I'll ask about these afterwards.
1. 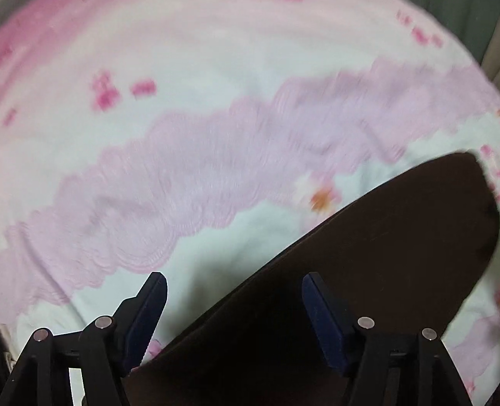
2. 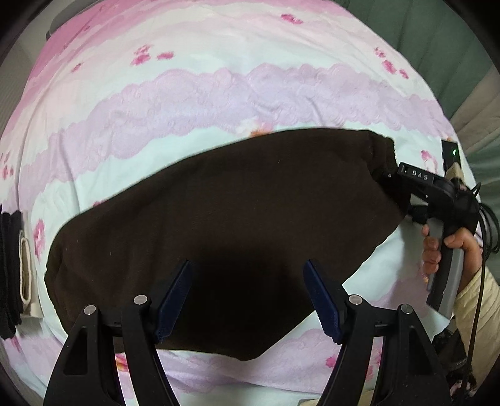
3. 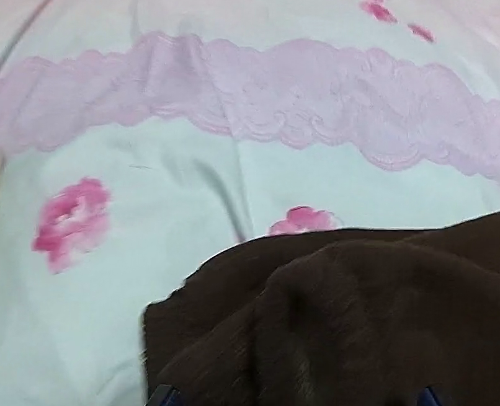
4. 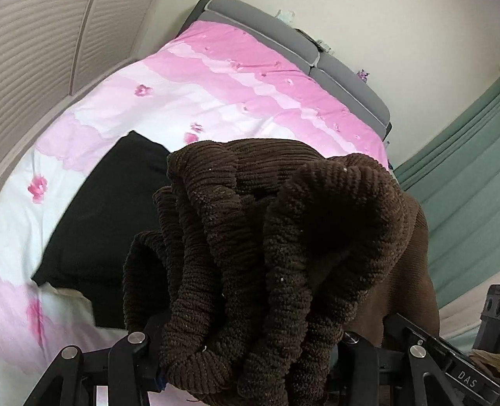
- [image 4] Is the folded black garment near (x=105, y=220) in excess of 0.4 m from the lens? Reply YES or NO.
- NO
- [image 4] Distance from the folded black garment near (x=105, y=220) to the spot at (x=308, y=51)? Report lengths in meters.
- Around 1.826 m
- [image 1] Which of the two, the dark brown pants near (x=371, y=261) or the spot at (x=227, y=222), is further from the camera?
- The spot at (x=227, y=222)
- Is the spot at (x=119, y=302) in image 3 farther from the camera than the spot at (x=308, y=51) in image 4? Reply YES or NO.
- NO
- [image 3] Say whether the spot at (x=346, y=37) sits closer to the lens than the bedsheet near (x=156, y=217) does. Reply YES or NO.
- NO
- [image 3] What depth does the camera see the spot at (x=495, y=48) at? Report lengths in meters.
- Around 0.405 m
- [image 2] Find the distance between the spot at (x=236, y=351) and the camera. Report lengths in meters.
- Around 0.156 m
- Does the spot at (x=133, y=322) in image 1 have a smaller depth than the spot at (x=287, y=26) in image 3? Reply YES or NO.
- YES
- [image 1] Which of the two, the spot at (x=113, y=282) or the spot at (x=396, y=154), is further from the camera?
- The spot at (x=396, y=154)
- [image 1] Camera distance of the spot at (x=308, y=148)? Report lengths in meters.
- Around 0.242 m
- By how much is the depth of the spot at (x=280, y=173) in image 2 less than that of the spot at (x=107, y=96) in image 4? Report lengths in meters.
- 0.345 m
